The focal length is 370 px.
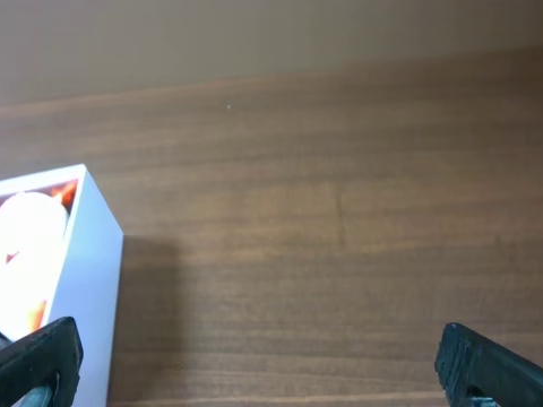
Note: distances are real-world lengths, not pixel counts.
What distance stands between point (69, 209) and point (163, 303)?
116 mm

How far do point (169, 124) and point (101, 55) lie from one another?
0.612 ft

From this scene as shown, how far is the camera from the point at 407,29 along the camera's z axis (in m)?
0.563

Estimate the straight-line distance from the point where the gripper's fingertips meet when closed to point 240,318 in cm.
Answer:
21.1

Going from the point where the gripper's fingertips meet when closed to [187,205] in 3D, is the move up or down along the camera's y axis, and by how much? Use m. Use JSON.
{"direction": "up", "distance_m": 0.033}

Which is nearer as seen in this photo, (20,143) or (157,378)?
(157,378)

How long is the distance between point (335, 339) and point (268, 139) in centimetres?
27.7

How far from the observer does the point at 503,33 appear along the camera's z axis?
570 millimetres

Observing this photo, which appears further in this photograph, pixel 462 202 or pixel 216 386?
pixel 462 202

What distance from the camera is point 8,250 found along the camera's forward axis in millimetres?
283

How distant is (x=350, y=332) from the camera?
279 mm

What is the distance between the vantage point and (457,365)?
0.088m

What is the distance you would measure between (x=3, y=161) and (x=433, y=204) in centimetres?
55.4

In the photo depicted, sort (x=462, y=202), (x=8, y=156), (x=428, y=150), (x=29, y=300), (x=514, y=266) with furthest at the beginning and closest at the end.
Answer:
(x=8, y=156)
(x=428, y=150)
(x=462, y=202)
(x=514, y=266)
(x=29, y=300)

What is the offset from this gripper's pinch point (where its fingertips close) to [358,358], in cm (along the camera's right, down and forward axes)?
(6.4, 7.7, 17.0)

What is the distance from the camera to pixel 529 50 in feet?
1.921

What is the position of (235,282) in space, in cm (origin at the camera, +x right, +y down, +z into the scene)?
(-3.1, 6.9, 32.2)

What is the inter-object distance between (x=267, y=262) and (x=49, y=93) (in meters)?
0.539

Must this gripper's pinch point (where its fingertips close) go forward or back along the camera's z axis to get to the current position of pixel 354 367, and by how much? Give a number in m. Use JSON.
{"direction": "forward", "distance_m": 0.165}

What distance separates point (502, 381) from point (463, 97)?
51.8cm

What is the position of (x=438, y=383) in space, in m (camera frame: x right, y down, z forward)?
(0.113, 0.122, 0.248)

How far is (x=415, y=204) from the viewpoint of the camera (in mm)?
370

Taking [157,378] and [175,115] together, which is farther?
[175,115]

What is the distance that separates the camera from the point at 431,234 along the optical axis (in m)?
0.341

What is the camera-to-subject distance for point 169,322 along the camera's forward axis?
0.979 feet

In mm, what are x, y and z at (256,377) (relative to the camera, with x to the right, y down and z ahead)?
(-11, 124, 262)

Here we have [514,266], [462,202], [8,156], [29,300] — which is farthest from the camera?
[8,156]
